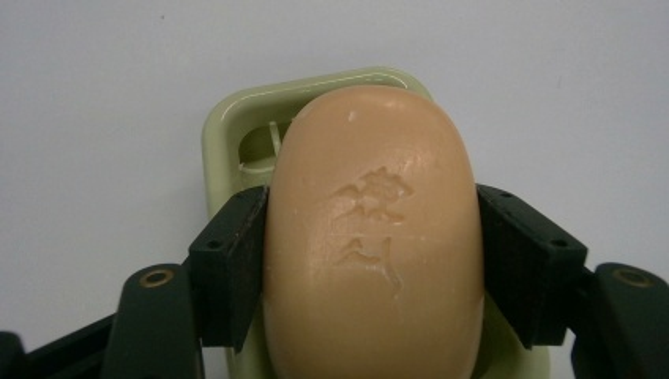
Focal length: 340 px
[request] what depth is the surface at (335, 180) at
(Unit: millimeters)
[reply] 74 mm
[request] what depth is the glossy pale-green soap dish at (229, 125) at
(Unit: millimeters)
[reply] 121 mm
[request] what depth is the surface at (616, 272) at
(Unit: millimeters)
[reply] 63 mm
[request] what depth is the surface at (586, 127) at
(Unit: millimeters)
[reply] 161 mm
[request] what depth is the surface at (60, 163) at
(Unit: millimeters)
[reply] 146 mm
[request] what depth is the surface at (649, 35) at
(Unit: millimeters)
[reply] 189 mm
